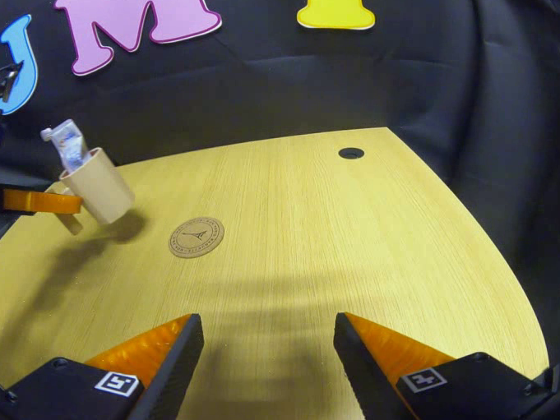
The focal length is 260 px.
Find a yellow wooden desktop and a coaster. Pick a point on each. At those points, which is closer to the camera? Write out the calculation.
Yellow wooden desktop: pixel (305, 248), depth ≈ 34.2 cm
Coaster: pixel (195, 237), depth ≈ 40.3 cm
Depths: 34.2 < 40.3
Answer: yellow wooden desktop
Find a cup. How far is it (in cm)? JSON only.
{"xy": [98, 186], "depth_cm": 30.8}
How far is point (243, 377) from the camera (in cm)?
20.7
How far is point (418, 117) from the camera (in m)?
0.523
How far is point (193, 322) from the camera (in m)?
0.136
